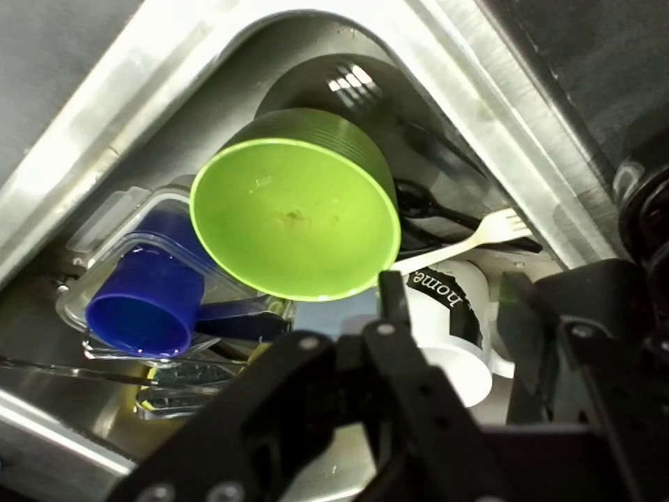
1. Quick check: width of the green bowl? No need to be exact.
The true width of the green bowl is 0.14 metres.
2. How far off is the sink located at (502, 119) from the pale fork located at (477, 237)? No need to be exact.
The distance separating the pale fork and the sink is roughly 0.20 metres.
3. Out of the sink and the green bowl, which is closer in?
Looking at the sink and the green bowl, the camera sits closer to the sink.
